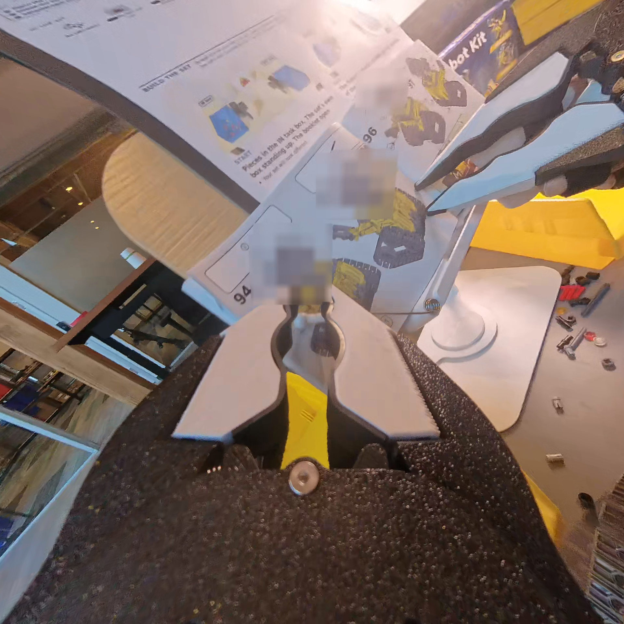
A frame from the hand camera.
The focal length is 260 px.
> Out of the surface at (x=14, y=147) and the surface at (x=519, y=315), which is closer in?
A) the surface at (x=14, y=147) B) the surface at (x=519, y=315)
B
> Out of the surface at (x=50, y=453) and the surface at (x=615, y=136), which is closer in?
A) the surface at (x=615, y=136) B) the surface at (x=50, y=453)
A
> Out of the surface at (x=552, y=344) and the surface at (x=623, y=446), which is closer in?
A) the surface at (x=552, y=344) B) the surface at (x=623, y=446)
B
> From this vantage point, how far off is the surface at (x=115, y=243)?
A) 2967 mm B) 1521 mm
A
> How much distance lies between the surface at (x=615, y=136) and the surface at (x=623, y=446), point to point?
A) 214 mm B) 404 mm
A
